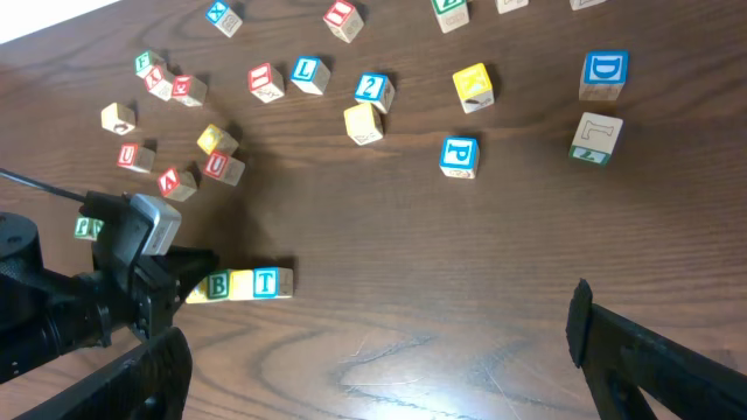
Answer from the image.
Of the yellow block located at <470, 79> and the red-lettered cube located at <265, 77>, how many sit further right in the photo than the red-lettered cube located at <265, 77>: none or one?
One
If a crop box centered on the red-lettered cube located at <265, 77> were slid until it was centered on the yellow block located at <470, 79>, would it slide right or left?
Right
